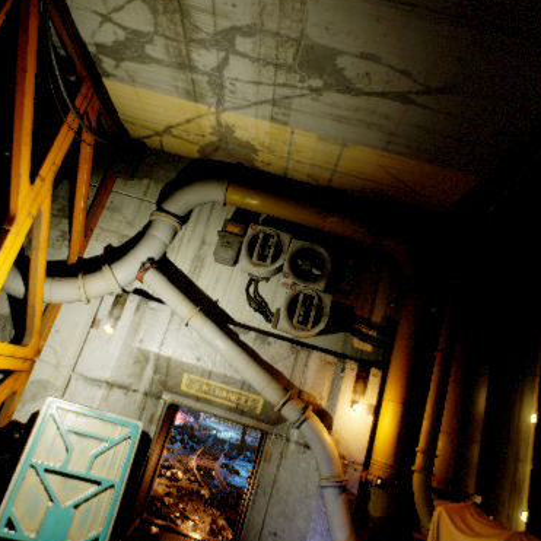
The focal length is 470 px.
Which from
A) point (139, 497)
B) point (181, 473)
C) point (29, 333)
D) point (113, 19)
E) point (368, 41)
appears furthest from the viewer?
point (181, 473)

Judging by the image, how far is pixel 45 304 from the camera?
8766mm

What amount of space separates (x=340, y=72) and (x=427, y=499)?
6068 mm

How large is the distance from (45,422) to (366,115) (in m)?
6.74

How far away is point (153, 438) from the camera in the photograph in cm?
862

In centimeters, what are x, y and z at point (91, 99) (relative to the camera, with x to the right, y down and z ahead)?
(-301, -286, 747)

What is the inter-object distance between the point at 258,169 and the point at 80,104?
3.55 metres

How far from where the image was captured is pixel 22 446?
8005mm

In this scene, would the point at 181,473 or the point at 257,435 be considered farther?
the point at 257,435

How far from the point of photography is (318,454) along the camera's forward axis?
25.3ft

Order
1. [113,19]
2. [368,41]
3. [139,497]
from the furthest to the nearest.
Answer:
[139,497] > [113,19] > [368,41]

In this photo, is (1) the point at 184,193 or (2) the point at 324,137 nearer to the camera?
(2) the point at 324,137

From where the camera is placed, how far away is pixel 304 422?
7798mm

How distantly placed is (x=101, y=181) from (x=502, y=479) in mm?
9047

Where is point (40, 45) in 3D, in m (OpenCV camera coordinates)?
(-3.26, -3.18, 6.23)

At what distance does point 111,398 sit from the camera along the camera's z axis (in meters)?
8.12

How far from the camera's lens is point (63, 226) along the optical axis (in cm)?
916

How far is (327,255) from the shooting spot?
28.2ft

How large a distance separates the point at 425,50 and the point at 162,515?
388 inches

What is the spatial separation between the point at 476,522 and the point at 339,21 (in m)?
6.26

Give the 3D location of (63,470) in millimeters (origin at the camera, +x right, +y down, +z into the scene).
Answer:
(-3157, 3000, 7193)

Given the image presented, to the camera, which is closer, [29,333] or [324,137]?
[324,137]

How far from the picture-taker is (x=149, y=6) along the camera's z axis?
5700mm
